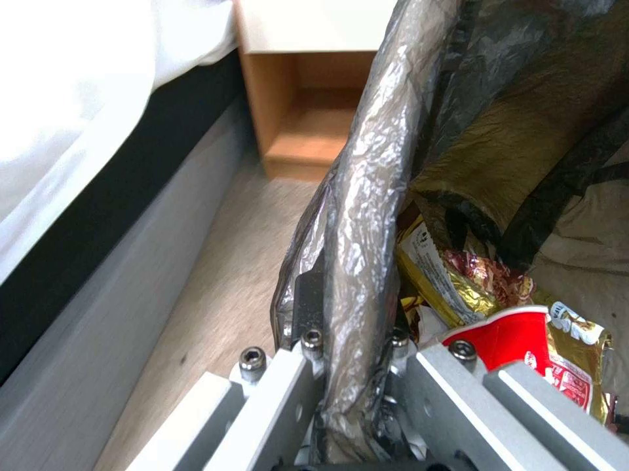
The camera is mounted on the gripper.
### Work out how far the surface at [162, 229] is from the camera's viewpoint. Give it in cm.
69.5 cm, roughly.

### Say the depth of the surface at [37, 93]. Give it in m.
About 0.286 m from the camera.

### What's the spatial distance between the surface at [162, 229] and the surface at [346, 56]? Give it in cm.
I'd say 70.0 cm.

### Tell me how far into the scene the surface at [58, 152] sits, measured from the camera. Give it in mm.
Roughly 312 mm.

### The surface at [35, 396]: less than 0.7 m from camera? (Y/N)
Y

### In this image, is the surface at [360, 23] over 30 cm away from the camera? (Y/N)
Y

